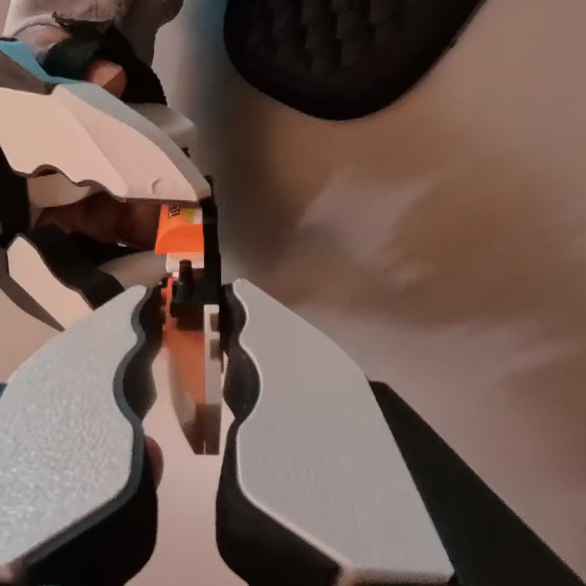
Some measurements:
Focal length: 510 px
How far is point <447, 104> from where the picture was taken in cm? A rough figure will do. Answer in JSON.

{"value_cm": 27}

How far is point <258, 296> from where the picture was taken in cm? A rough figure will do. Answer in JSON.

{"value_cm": 12}

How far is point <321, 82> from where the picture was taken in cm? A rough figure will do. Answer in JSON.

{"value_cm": 27}

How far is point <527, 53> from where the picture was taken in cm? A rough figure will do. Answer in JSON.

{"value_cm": 26}

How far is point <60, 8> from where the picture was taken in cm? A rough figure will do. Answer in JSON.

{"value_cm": 23}

